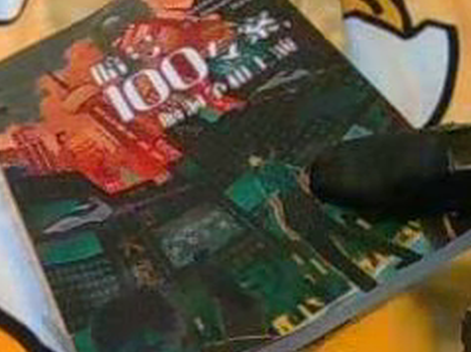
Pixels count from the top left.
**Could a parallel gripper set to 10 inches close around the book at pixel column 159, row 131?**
yes

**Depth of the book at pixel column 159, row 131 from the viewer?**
12.8 inches

